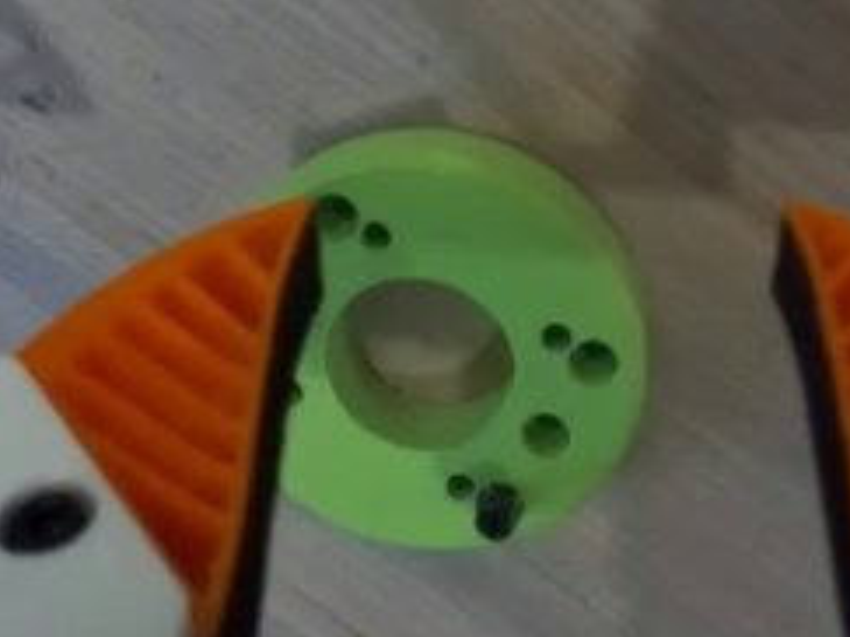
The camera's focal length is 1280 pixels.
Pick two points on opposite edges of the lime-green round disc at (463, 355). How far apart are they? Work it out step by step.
Actual size ≈ 8.9 cm
Edge pixels: (458, 133), (468, 546)
Size in pixels = √((468 - 458)² + (546 - 133)²) = 413 px
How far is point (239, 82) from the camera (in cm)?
26.6
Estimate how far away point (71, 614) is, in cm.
10.9
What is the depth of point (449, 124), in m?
0.264
